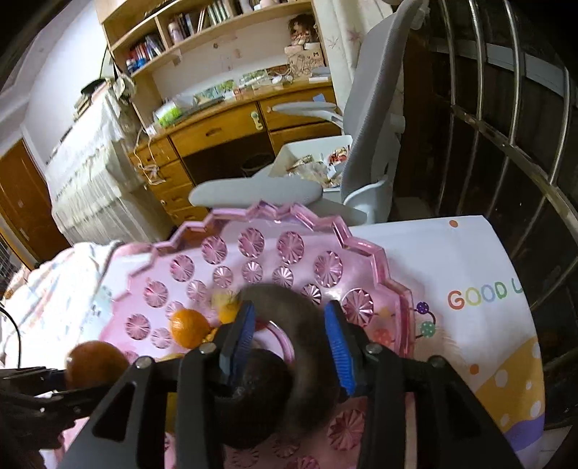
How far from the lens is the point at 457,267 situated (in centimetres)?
18.2

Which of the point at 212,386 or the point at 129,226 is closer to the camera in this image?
the point at 212,386

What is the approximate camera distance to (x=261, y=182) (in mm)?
334

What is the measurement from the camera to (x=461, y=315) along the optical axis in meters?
0.15

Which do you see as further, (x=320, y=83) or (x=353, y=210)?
(x=320, y=83)

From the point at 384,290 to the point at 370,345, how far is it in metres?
0.06

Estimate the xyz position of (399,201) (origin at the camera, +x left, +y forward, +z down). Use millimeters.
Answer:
(-408, 743, -174)

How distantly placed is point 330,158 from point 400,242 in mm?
508

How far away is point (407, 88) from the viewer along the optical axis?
43.7cm

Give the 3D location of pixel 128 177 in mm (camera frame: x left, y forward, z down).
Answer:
(996, 1049, -437)

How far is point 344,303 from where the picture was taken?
0.513 ft

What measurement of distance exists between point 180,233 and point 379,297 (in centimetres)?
20.0

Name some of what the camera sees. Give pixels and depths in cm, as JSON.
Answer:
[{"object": "blackened banana", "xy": [300, 325], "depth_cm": 14.6}]

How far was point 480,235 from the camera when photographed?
0.638ft

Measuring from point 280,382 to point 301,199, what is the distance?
23.6 centimetres

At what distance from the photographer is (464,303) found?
15.6 centimetres

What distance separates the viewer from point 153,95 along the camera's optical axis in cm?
103.1

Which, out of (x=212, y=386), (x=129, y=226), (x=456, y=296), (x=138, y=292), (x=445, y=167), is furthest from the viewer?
(x=129, y=226)
